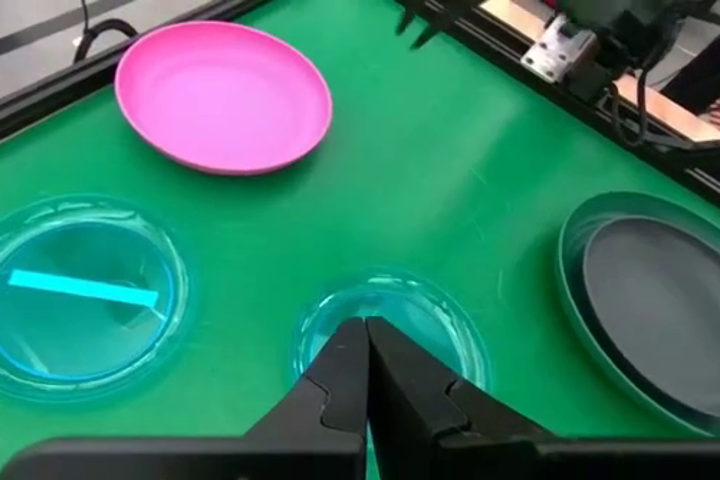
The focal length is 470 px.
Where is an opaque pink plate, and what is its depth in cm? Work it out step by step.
Location: (222, 92)
Opposite edges: (122, 57), (322, 137)
Size in the image = sqrt((322 - 122)**2 + (137 - 57)**2) = 215 px
True size ~ 19.3 cm
Distance from the camera = focal length * true size / size in the image = 470 * 19.3 / 215 = 42.2 cm
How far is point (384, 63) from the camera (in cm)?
54.9
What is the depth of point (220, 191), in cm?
40.2
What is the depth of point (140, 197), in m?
0.379
